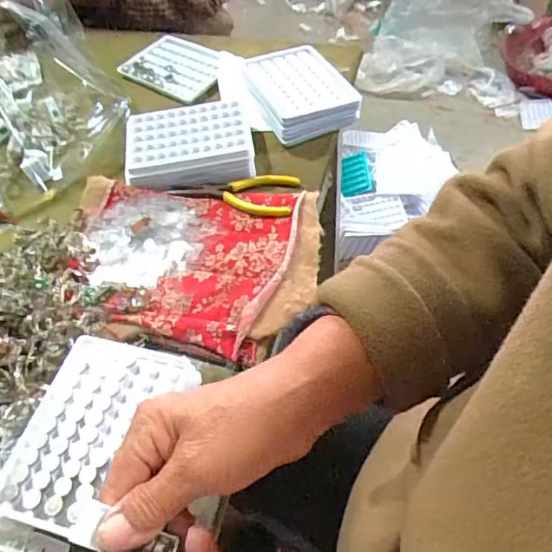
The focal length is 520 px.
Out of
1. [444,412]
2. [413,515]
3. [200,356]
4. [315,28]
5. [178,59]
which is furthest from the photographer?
[315,28]

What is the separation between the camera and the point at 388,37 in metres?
1.76

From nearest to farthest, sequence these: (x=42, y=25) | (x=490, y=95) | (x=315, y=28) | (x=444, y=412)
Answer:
(x=444, y=412) → (x=42, y=25) → (x=490, y=95) → (x=315, y=28)

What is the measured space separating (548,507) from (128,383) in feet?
0.92

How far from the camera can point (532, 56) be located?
5.704 ft

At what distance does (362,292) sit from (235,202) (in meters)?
0.23

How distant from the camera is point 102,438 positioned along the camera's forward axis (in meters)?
0.35

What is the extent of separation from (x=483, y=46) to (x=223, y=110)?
157.7 centimetres

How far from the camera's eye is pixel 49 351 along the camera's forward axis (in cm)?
40.7

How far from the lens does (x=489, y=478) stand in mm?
193

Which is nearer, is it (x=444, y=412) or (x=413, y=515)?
(x=413, y=515)

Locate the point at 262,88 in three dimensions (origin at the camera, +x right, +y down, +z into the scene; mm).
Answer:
(-15, -204, 567)

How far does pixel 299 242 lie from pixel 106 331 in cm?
18.0

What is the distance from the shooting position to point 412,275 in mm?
285

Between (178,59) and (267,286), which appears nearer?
(267,286)

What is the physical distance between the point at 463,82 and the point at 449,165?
2.879 ft

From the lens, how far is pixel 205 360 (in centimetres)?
41.5

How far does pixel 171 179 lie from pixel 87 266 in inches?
4.77

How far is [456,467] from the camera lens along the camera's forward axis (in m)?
0.21

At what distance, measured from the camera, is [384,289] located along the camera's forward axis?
0.916 ft

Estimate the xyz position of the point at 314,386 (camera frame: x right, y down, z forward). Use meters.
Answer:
(0.019, 0.056, 0.261)

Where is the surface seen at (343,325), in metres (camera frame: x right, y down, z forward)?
(0.036, 0.026, 0.276)

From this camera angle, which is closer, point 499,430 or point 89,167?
point 499,430
